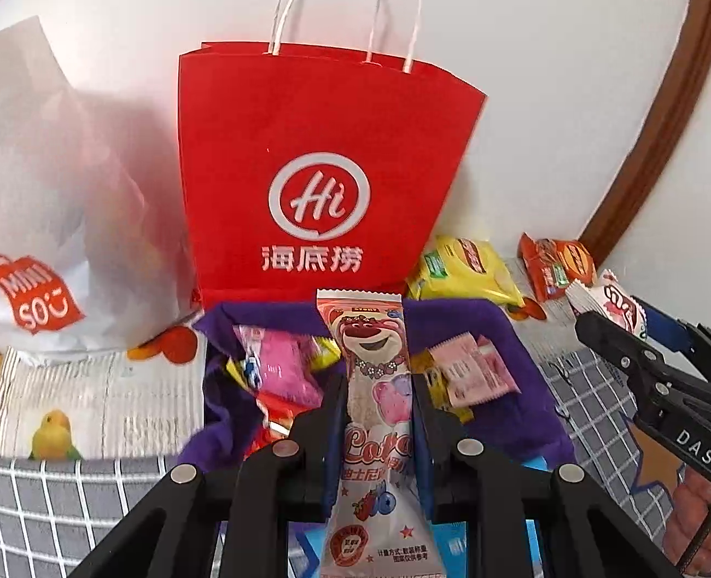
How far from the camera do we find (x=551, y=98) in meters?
0.340

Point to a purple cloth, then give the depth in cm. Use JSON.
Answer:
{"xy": [523, 400], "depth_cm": 31.5}

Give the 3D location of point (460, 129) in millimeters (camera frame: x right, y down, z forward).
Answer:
(82, -128, 238)

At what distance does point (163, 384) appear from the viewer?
0.279m

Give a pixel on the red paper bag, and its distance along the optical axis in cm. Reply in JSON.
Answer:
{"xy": [320, 181], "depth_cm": 25.8}

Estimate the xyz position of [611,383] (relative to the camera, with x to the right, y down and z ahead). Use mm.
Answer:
(374, 137, 375)

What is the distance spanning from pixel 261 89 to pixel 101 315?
0.228 metres

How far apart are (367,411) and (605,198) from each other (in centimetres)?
66.9

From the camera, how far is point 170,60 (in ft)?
0.717

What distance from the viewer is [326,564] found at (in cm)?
7.1

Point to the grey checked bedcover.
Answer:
(52, 508)

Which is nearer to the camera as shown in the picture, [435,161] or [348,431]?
[348,431]

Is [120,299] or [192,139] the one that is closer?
[192,139]

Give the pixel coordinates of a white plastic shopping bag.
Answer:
(36, 213)

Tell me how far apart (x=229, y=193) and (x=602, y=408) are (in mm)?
500

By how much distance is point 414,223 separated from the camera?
1.003 feet

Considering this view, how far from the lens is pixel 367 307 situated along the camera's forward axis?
13.6 cm

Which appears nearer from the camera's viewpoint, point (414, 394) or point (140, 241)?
point (414, 394)

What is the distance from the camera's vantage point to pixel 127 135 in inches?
9.83

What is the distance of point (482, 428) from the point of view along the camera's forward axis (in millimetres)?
299

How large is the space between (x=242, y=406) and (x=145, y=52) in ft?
1.110
